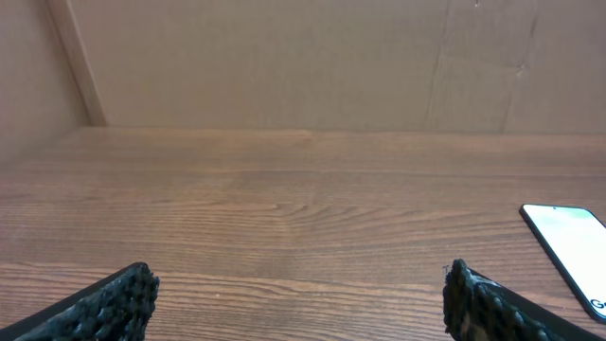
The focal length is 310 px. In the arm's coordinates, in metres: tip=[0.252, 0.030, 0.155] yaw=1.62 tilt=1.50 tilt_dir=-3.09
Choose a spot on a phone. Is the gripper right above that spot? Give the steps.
Phone: pixel (566, 227)
Where the gripper would land: below the image
Gap right in the image ≈ 0.295 m
Gap up in the image ≈ 0.201 m
Image right, in the arm's axes = (cos(yaw), sin(yaw)) = (cos(1.62), sin(1.62)) = (-0.049, 0.999)
Image up, in the arm's axes = (-sin(yaw), cos(yaw)) = (-0.999, -0.049)
Move = gap right * image right + gap up * image up = 0.295 * (-0.049, 0.999) + 0.201 * (-0.999, -0.049) = (-0.215, 0.285) m
Target = tip + move = (0.252, 0.030) + (-0.215, 0.285) = (0.037, 0.315) m
Length of the move = sqrt((-0.215)^2 + 0.285^2) = 0.357 m
Lined up (within 0.02 m)? 0.357 >= 0.02, so no
